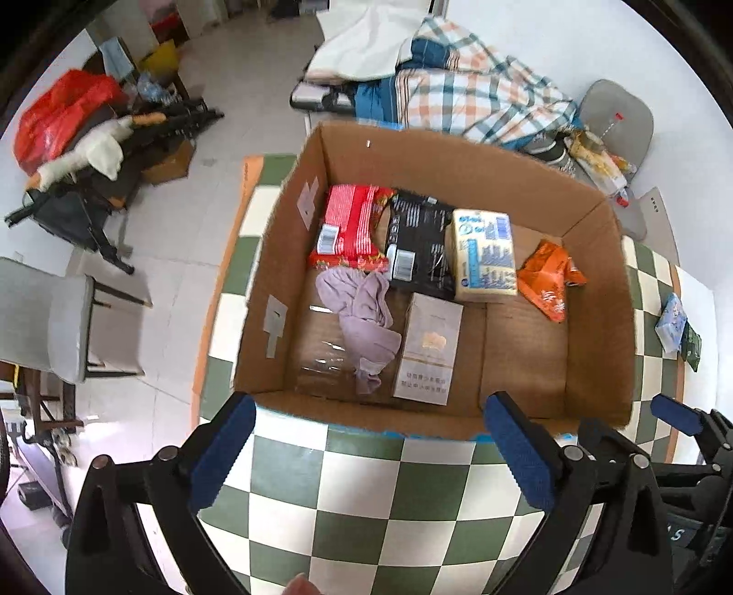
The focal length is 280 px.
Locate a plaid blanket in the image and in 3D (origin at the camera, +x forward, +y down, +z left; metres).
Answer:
[458,92], at (0.583, -0.619, -0.252)

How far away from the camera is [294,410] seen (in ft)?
0.57

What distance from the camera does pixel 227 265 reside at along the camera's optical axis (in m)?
0.30

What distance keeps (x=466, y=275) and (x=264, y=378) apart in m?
0.20

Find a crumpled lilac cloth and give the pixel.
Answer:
[362,316]

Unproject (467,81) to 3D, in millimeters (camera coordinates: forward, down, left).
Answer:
(571, -666, -285)

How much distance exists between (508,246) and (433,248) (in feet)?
0.26

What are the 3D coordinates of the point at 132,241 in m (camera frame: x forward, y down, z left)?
(1.073, -0.378, 1.272)

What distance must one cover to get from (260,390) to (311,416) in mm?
65

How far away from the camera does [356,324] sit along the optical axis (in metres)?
0.23

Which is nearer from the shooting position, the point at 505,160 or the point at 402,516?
the point at 505,160

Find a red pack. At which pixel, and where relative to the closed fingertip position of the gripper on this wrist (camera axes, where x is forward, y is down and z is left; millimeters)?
(351,224), offset (134, -119, 18)

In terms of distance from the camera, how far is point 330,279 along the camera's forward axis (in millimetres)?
241

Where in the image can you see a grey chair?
(41, 316)

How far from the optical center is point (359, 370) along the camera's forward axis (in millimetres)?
242

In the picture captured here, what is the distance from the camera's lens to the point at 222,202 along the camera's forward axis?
1109 millimetres

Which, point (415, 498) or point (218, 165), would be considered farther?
point (218, 165)

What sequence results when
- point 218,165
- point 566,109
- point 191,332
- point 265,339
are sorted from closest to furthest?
point 265,339, point 566,109, point 191,332, point 218,165

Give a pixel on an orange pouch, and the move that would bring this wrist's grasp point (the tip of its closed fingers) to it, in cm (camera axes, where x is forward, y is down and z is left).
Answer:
[548, 284], offset (11.9, -6.3, -18.7)

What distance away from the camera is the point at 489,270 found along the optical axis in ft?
0.82

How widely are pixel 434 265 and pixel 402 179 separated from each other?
10.1 centimetres

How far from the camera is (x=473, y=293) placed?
25.1 centimetres

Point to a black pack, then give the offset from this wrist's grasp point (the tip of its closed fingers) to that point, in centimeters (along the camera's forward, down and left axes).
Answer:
(419,243), offset (14.7, -10.5, -5.2)
